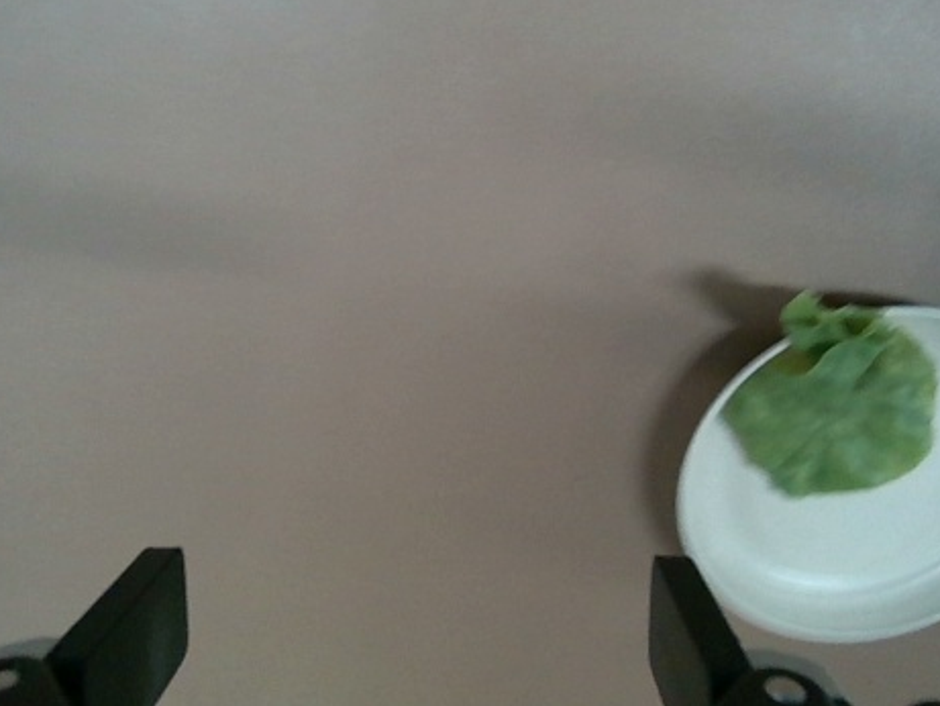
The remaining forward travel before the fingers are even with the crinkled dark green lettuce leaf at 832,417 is 0.244 meters.
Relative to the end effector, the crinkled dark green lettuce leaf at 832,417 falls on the right.
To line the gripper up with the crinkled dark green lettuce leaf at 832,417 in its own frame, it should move 0.199 meters to the right and 0.023 meters down.
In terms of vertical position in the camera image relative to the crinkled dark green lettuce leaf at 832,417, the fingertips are further down.
